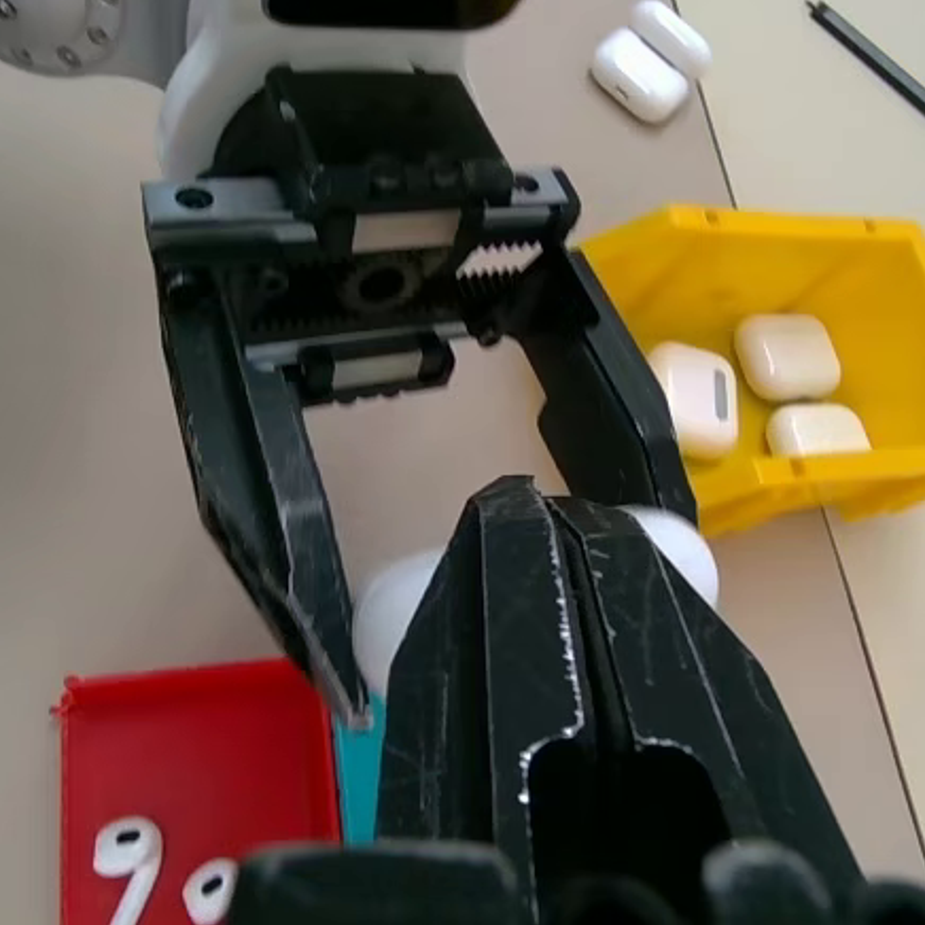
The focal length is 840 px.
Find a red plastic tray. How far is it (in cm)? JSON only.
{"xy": [217, 752], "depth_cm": 25.9}
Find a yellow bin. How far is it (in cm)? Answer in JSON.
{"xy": [688, 270], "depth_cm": 35.1}
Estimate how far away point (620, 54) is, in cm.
44.1
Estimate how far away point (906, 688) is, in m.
0.37
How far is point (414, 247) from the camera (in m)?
0.14
